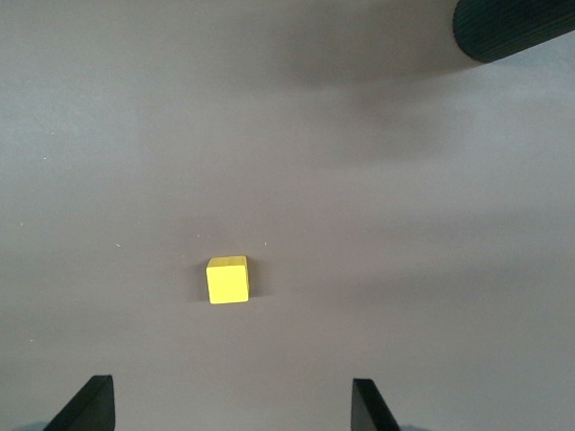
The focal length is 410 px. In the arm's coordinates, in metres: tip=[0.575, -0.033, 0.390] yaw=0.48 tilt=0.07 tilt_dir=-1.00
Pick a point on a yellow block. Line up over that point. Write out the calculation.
Yellow block: at (226, 271)
Going straight down, the gripper lands at: (250, 232)
Error right in the picture ≈ -0.030 m
Error up in the picture ≈ -0.040 m
Picture right, in the arm's axes = (cos(yaw), sin(yaw)) = (cos(0.48), sin(0.48)) = (0.887, 0.462)
Picture up, in the arm's axes = (-sin(yaw), cos(yaw)) = (-0.462, 0.887)
Move = error right · picture right + error up · picture up = -0.030 · (0.887, 0.462) + (-0.040) · (-0.462, 0.887) = (-0.008, -0.049) m
Target = tip + move = (0.575, -0.033) + (-0.008, -0.049) = (0.567, -0.082) m
Distance to move = √((-0.008)² + (-0.049)²) = 0.050 m
Lined up to begin with (within 0.02 m)? 0.050 ≥ 0.02, so no
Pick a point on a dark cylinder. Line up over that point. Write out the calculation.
Dark cylinder: at (499, 22)
Going straight down, the gripper lands at: (250, 232)
Error right in the picture ≈ 0.257 m
Error up in the picture ≈ 0.229 m
Picture right, in the arm's axes = (cos(yaw), sin(yaw)) = (cos(0.48), sin(0.48)) = (0.887, 0.462)
Picture up, in the arm's axes = (-sin(yaw), cos(yaw)) = (-0.462, 0.887)
Move = error right · picture right + error up · picture up = 0.257 · (0.887, 0.462) + 0.229 · (-0.462, 0.887) = (0.122, 0.322) m
Target = tip + move = (0.575, -0.033) + (0.122, 0.322) = (0.697, 0.289) m
Distance to move = √(0.122² + 0.322²) = 0.344 m
Lined up to begin with (within 0.02 m)? 0.344 ≥ 0.02, so no
